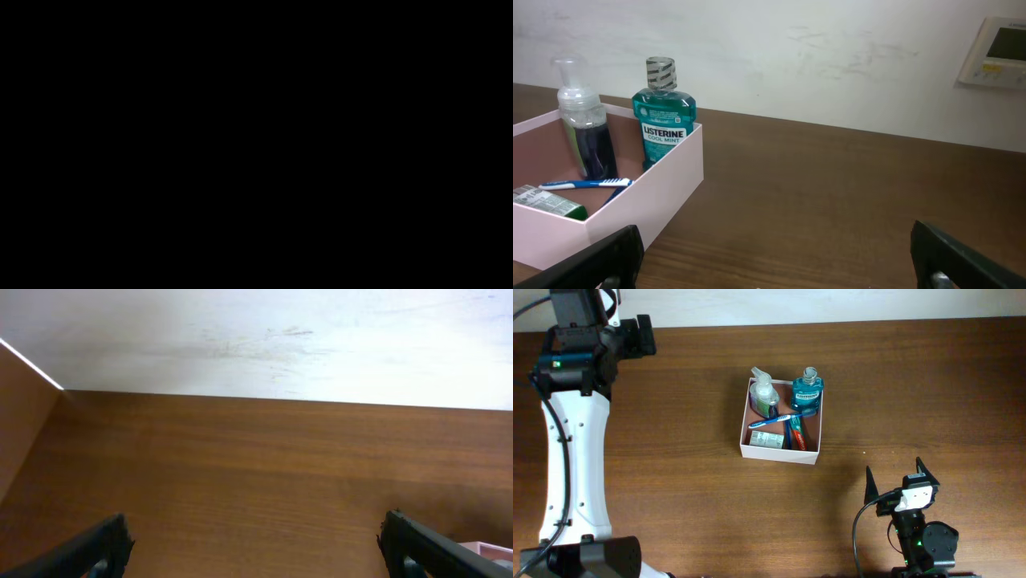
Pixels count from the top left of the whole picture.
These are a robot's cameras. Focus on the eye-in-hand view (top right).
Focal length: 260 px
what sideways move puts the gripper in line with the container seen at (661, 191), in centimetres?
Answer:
11.6 centimetres to the left
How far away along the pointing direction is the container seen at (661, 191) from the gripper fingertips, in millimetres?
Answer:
164 millimetres
